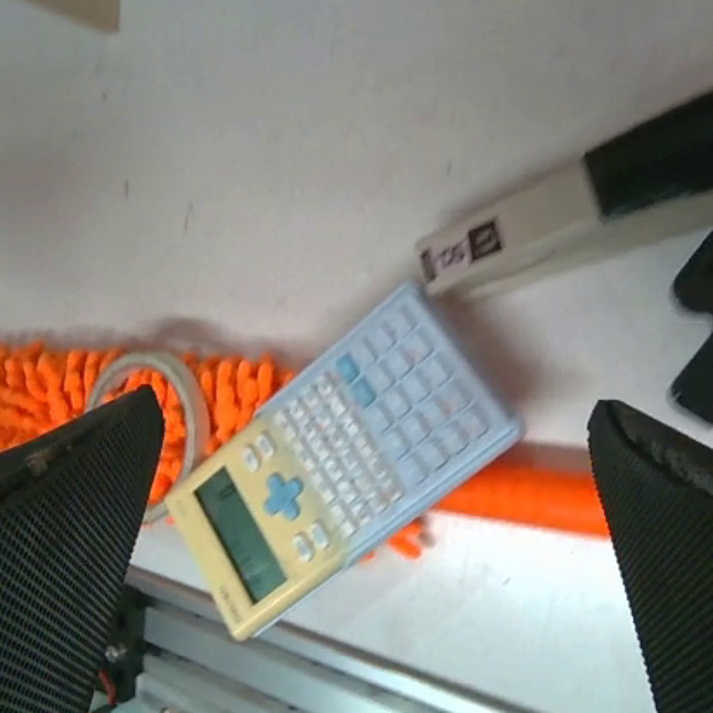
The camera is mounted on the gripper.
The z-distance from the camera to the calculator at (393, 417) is 284 mm.
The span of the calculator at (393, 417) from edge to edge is 79 mm.
